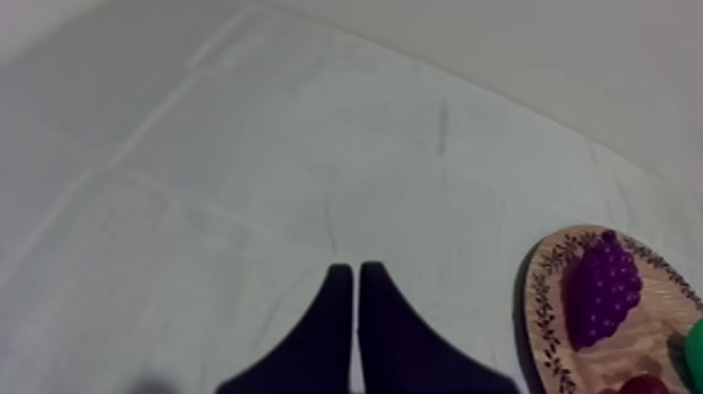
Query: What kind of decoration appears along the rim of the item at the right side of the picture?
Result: The rim bears a dark, leafy, vine-like pattern.
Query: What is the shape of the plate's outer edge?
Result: Rounded and curved
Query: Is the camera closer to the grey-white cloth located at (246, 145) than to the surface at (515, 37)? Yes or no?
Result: Yes.
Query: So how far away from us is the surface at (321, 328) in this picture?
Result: 89 mm.
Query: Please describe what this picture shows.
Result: The picture shows a pale, creased covering over a surface, with the dark jaws of a gripper at the bottom and, at the right, a partly visible patterned plate holding what looks like a bunch of purple grapes alongside red and green objects.
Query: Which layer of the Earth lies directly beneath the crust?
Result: The mantle
